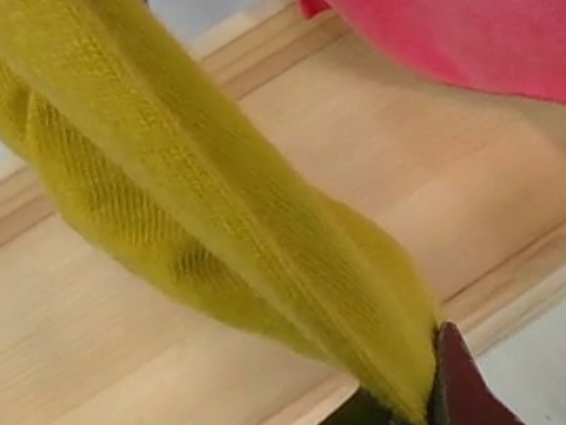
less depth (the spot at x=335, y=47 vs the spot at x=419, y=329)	The spot at x=419, y=329
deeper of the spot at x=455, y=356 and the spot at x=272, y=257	The spot at x=455, y=356
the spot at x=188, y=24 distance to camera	22.6 inches
